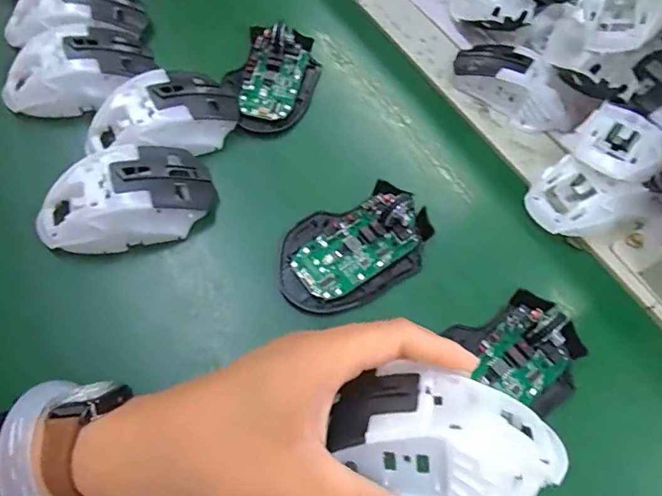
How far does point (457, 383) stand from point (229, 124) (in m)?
0.260

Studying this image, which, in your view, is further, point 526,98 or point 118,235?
point 526,98

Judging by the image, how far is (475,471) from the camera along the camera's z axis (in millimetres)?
175

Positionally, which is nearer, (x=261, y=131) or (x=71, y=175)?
(x=71, y=175)

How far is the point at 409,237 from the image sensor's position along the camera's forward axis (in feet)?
1.098

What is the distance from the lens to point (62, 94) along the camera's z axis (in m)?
0.351

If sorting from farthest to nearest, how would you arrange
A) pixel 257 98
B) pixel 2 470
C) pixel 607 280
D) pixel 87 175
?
pixel 257 98 > pixel 607 280 > pixel 87 175 > pixel 2 470

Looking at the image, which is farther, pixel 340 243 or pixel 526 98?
pixel 526 98

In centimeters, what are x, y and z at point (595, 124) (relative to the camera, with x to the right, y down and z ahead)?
(19.4, -9.1, 34.7)

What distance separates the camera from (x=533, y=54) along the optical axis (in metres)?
0.404

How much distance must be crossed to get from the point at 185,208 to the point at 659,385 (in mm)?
356

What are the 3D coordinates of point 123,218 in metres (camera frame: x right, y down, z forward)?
(-0.133, -0.019, 0.304)

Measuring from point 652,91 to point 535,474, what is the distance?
335mm

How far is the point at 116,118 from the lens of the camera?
0.340 m

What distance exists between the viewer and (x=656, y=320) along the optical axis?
0.331 meters

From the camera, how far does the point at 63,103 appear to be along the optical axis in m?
0.352

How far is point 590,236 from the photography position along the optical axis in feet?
1.165

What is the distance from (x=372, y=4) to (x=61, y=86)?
297mm

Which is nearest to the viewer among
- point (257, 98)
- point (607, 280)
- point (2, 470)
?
point (2, 470)

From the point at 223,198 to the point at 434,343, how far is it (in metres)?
0.203

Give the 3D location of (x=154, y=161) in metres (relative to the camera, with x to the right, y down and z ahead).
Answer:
(-0.120, -0.058, 0.320)

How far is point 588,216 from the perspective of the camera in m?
0.342

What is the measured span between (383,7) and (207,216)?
0.292m
